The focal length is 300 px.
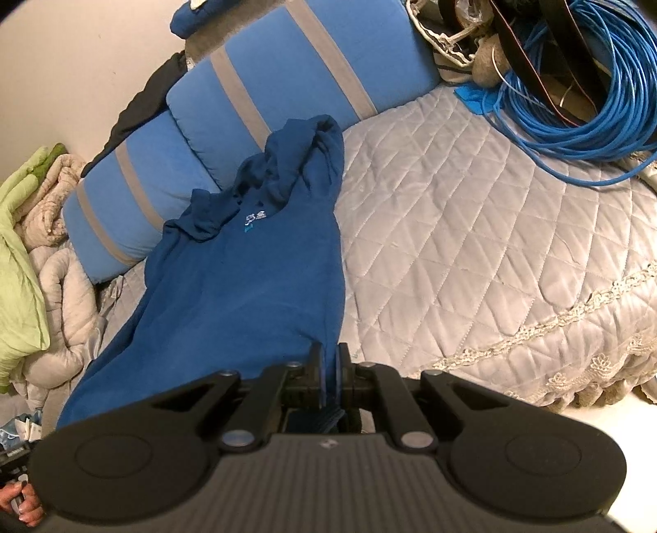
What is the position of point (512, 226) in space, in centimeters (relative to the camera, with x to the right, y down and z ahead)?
(20.5, -5.8, 29.4)

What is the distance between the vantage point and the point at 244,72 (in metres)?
0.546

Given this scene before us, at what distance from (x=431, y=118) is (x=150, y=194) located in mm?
707

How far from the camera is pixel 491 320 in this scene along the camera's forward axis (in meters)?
0.261

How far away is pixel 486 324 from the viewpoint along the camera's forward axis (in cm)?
26.2

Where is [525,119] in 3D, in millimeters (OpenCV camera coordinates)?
(298, -239, 346)

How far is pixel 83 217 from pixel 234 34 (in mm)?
699

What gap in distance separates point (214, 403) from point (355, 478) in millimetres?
42

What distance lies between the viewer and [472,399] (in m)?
0.075

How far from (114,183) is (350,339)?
2.638ft

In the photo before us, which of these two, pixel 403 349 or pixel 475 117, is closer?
pixel 403 349

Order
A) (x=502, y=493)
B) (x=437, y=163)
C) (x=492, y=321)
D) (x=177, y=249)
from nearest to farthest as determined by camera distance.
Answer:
(x=502, y=493)
(x=492, y=321)
(x=437, y=163)
(x=177, y=249)

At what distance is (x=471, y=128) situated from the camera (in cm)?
41.9

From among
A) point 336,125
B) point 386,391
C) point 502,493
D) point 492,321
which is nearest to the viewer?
point 502,493

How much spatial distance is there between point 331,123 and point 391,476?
591 mm

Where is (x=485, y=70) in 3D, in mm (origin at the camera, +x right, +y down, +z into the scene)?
(276, -363, 393)

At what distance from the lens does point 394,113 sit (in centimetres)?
55.0

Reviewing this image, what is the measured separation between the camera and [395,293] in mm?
327

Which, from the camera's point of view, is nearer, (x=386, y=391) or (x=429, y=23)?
(x=386, y=391)

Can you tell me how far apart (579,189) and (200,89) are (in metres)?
0.753

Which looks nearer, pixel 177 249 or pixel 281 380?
pixel 281 380

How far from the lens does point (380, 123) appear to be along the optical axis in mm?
550

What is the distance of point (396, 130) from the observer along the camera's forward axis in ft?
1.677
